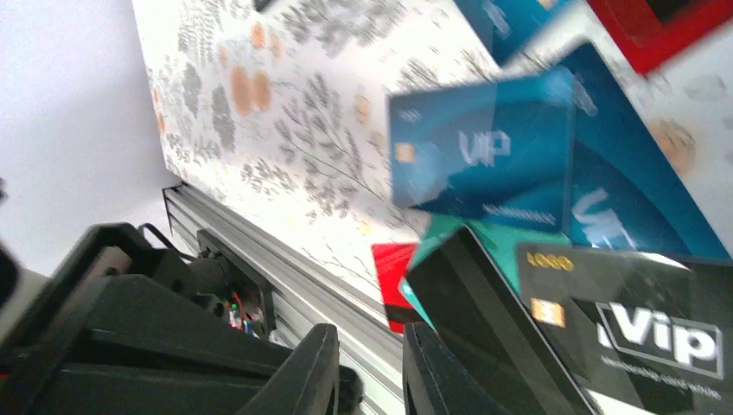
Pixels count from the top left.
Straight-line distance, the spot at pixel <349, 266> to the black VIP card seen at <640, 337>: 15.8 cm.
From the look of it, the spot at pixel <676, 150> is 9.8 cm from the camera.
The spot at pixel <253, 307> and the spot at pixel <676, 150> are 36.1 cm apart.
Relative to the camera, the black VIP card seen at <640, 337> sits at a depth of 11.4 cm.
Relative to the camera, the spot at pixel <253, 307> sits at a depth of 37.6 cm.
Of the spot at pixel <121, 109> and the spot at pixel <349, 266>, the camera is closer to the spot at pixel <349, 266>.
Between the spot at pixel <200, 334> and the spot at pixel <208, 100>, the greater distance from the camera belongs to the spot at pixel <208, 100>.
Along the camera's viewing axis, the spot at pixel <425, 196> is 17.3 cm out.
